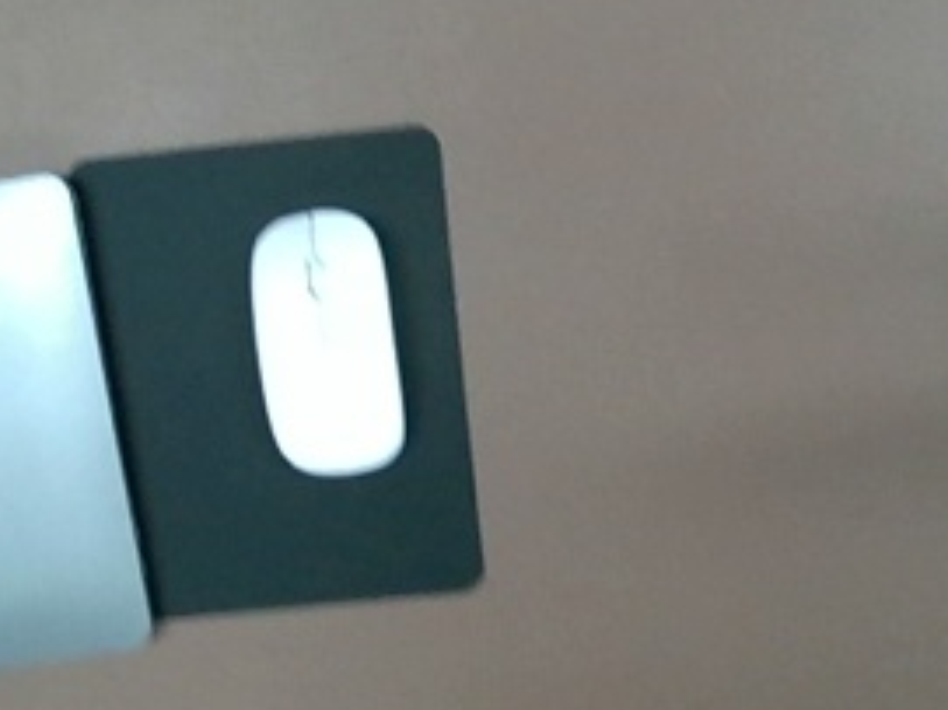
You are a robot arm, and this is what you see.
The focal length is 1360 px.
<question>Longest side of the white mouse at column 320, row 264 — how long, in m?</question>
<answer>0.116</answer>
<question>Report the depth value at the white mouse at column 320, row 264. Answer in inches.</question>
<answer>23.1</answer>
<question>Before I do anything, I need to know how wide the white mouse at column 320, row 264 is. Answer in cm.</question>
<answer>5.9</answer>
